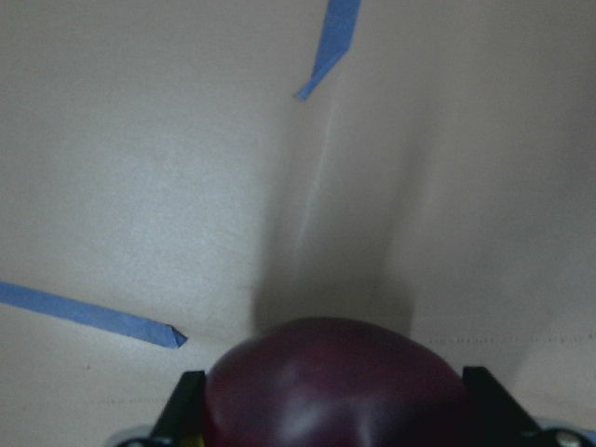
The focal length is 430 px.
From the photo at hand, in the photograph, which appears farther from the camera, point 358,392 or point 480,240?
point 480,240

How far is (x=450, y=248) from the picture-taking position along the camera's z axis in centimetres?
15.1

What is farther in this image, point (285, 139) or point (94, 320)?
point (94, 320)

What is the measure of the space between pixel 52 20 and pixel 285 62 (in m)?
0.08

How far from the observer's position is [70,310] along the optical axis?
0.571 ft

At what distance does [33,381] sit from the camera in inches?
7.30

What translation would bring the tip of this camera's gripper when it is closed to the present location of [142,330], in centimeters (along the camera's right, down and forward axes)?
(-7.4, -1.5, 1.3)

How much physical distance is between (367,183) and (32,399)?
171 mm

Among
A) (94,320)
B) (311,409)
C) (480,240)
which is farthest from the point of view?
(94,320)

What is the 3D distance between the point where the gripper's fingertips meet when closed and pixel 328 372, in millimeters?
32

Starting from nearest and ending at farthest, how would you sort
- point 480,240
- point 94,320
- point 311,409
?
point 311,409, point 480,240, point 94,320

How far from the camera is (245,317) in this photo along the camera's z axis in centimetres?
16.7

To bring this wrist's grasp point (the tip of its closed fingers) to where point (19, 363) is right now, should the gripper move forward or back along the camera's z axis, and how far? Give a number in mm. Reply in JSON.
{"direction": "forward", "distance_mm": 24}

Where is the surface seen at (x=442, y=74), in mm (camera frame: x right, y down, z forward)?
(45, -47, 137)

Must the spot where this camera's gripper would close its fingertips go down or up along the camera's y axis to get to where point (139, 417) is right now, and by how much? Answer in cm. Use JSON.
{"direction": "down", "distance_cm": 2.5}

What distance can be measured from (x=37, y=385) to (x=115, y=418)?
3.7cm

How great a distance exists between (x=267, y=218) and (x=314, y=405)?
0.06 m

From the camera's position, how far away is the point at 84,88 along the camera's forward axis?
15.0 centimetres

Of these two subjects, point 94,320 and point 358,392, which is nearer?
point 358,392

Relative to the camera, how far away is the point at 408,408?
0.13m

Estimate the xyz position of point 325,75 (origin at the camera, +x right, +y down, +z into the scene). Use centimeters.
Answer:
(0.8, -4.8, 14.1)

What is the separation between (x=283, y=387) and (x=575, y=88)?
129 millimetres

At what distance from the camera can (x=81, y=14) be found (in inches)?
5.65

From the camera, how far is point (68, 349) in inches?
7.05

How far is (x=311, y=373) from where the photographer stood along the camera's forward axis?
0.13 meters

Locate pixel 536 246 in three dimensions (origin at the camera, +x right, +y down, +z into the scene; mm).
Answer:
(81, 8, 148)

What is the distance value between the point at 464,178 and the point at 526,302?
51 millimetres
